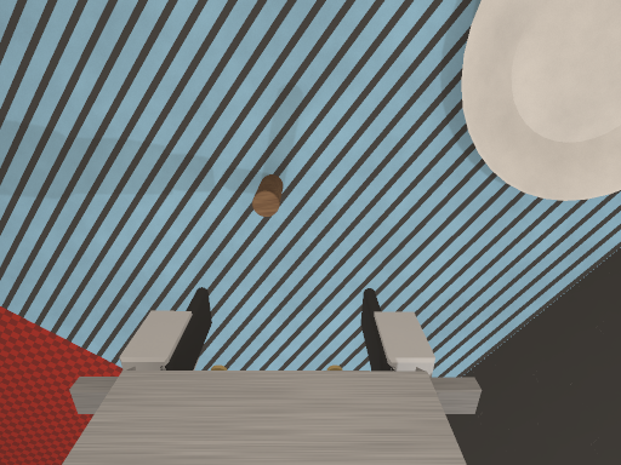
The camera depth at the plate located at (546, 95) is 10.9 inches.
For alignment with the plate, the direction of travel is right.
I need to move sideways to line up with the cylinder, and the move is 0.7 inches left.
The approach-axis offset between the TCP and the cylinder is 4.5 inches.
